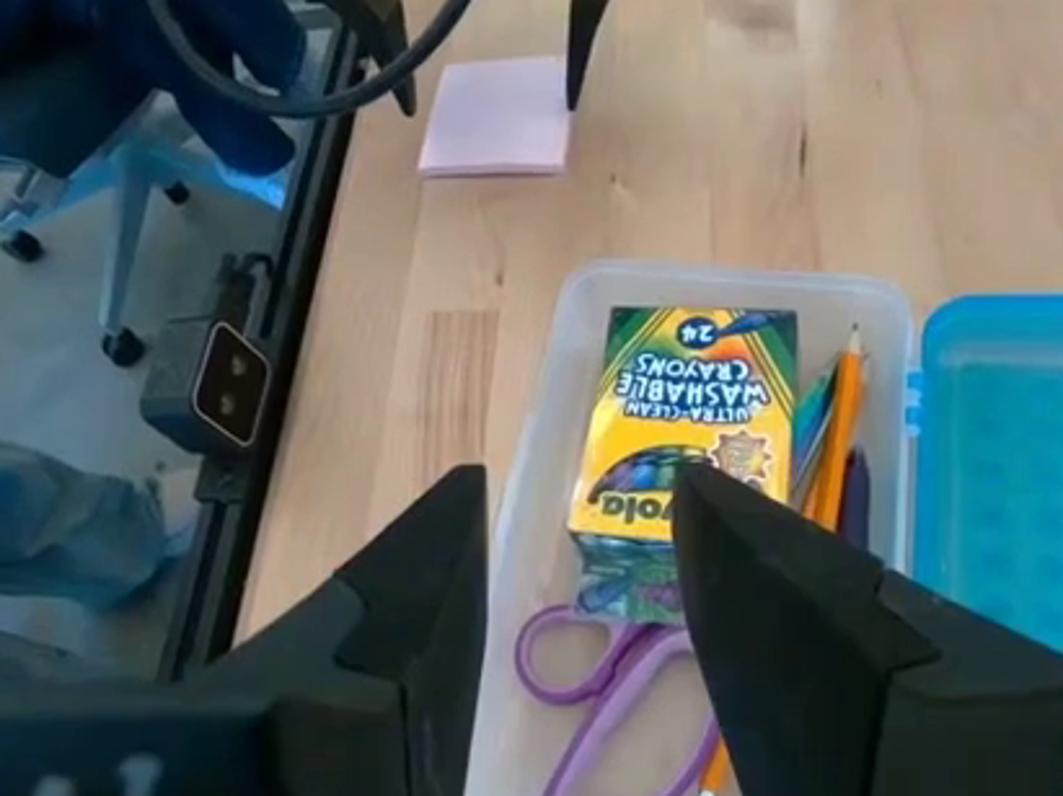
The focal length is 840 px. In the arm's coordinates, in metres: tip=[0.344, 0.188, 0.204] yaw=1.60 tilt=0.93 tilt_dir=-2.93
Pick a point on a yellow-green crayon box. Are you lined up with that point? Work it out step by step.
Yellow-green crayon box: pixel (681, 417)
Going straight down, the gripper lands at: (685, 732)
Error right in the image ≈ 0.012 m
Error up in the image ≈ 0.098 m
Image right, in the arm's axes = (cos(yaw), sin(yaw)) = (cos(1.60), sin(1.60)) = (-0.029, 1.000)
Image up, in the arm's axes = (-sin(yaw), cos(yaw)) = (-1.000, -0.029)
Move = error right × image right + error up × image up = 0.012 × (-0.029, 1.000) + 0.098 × (-1.000, -0.029) = (-0.098, 0.009) m
Goal = tip + move = (0.344, 0.188) + (-0.098, 0.009) = (0.246, 0.197) m
Distance to move = √((-0.098)² + 0.009²) = 0.098 m
Lined up (within 0.02 m)? 0.098 ≥ 0.02, so no
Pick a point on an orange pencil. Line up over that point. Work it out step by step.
Orange pencil: pixel (841, 414)
Going straight down, the gripper lands at: (685, 732)
Error right in the image ≈ 0.070 m
Error up in the image ≈ 0.104 m
Image right, in the arm's axes = (cos(yaw), sin(yaw)) = (cos(1.60), sin(1.60)) = (-0.029, 1.000)
Image up, in the arm's axes = (-sin(yaw), cos(yaw)) = (-1.000, -0.029)
Move = error right × image right + error up × image up = 0.070 × (-0.029, 1.000) + 0.104 × (-1.000, -0.029) = (-0.106, 0.067) m
Goal = tip + move = (0.344, 0.188) + (-0.106, 0.067) = (0.238, 0.255) m
Distance to move = √((-0.106)² + 0.067²) = 0.125 m
Lined up before moving (within 0.02 m)? 0.125 ≥ 0.02, so no
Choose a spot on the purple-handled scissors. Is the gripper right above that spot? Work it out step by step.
Purple-handled scissors: pixel (603, 662)
Going straight down, the gripper lands at: (685, 732)
Error right in the image ≈ -0.025 m
Error up in the image ≈ 0.023 m
Image right, in the arm's axes = (cos(yaw), sin(yaw)) = (cos(1.60), sin(1.60)) = (-0.029, 1.000)
Image up, in the arm's axes = (-sin(yaw), cos(yaw)) = (-1.000, -0.029)
Move = error right × image right + error up × image up = -0.025 × (-0.029, 1.000) + 0.023 × (-1.000, -0.029) = (-0.022, -0.026) m
Goal = tip + move = (0.344, 0.188) + (-0.022, -0.026) = (0.322, 0.162) m
Distance to move = √((-0.022)² + (-0.026)²) = 0.034 m
Lined up (within 0.02 m)? 0.034 ≥ 0.02, so no
